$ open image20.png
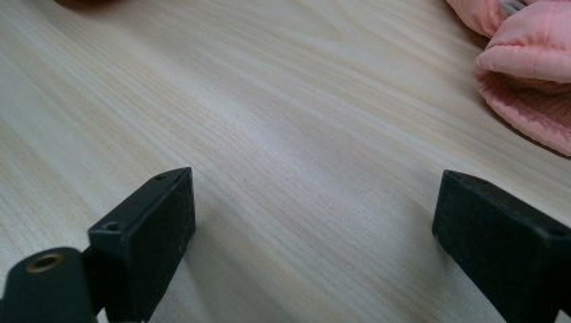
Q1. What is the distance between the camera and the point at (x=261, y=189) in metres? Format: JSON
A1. {"value_m": 0.111}

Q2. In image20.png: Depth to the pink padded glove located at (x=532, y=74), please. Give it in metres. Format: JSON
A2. {"value_m": 0.098}

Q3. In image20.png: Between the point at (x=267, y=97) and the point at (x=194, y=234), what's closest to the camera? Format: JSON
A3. {"value": "point at (x=194, y=234)"}

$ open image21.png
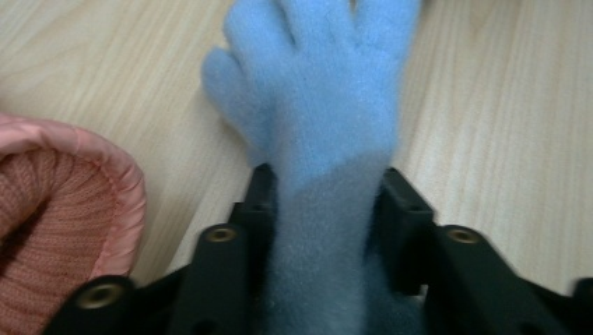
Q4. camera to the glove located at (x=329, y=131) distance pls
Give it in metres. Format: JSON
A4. {"value_m": 0.082}

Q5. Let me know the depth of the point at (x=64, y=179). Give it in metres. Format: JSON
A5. {"value_m": 0.079}

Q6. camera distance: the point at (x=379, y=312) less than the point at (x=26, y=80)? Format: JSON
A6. {"value": true}

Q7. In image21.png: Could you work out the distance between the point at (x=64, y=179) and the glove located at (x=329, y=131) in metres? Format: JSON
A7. {"value_m": 0.071}

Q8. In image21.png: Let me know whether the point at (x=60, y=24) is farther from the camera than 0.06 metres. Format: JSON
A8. {"value": true}

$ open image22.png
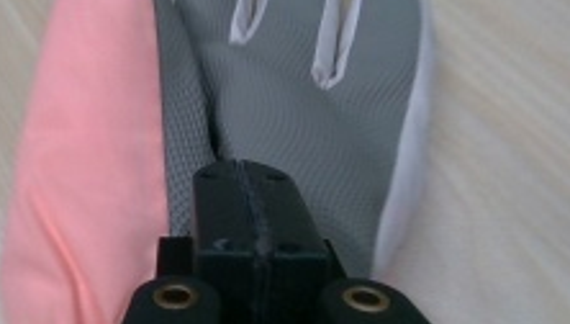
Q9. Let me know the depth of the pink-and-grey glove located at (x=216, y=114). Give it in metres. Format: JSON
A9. {"value_m": 0.168}

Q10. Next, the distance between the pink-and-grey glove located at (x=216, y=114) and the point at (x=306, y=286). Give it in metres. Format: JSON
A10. {"value_m": 0.097}

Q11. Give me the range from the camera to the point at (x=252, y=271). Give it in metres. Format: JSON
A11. {"value_m": 0.078}

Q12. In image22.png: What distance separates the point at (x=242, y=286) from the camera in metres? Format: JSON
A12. {"value_m": 0.078}

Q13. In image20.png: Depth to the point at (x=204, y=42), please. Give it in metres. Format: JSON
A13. {"value_m": 0.148}

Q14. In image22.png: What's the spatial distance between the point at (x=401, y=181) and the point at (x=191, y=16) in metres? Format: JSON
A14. {"value_m": 0.088}

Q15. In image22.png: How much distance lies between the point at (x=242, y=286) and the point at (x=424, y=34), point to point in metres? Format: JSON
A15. {"value_m": 0.131}

